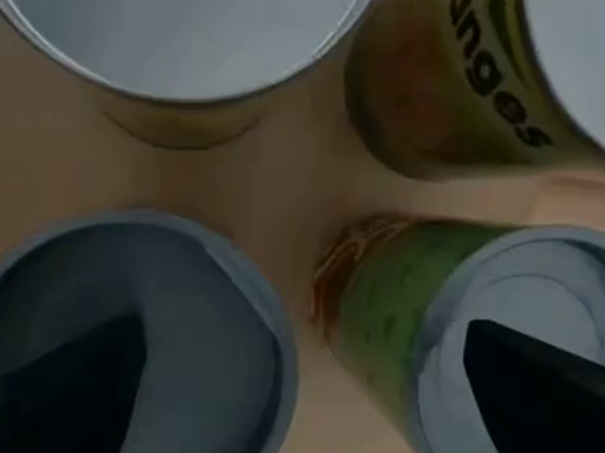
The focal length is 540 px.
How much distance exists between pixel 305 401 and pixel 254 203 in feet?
0.25

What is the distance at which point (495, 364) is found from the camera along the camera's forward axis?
9.7 cm

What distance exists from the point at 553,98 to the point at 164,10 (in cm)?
6.7

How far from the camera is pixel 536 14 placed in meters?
0.09

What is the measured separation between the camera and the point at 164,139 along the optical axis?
0.15 m

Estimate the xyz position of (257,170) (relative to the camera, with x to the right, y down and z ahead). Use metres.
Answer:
(-0.016, -0.019, 0.185)

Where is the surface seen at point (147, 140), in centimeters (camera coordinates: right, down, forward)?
(-5.0, -2.8, 17.0)

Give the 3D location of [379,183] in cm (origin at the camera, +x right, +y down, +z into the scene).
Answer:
(2.7, -1.5, 19.4)

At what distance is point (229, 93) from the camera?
8.4 cm

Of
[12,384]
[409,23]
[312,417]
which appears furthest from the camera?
[312,417]

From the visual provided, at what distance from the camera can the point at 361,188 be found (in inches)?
7.60

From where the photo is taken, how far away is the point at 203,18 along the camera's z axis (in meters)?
0.08

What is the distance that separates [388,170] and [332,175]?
0.068 ft

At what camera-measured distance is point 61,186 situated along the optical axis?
17.2 cm

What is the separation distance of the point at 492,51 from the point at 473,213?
105 mm

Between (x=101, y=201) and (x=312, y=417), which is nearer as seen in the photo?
(x=101, y=201)

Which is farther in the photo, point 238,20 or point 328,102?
point 328,102

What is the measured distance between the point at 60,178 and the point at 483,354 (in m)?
0.14

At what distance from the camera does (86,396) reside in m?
0.08

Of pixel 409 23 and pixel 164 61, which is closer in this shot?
pixel 164 61

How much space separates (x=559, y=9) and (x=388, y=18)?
0.07m

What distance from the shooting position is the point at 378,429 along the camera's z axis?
0.666 feet

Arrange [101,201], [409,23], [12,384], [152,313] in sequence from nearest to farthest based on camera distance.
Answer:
1. [12,384]
2. [152,313]
3. [409,23]
4. [101,201]
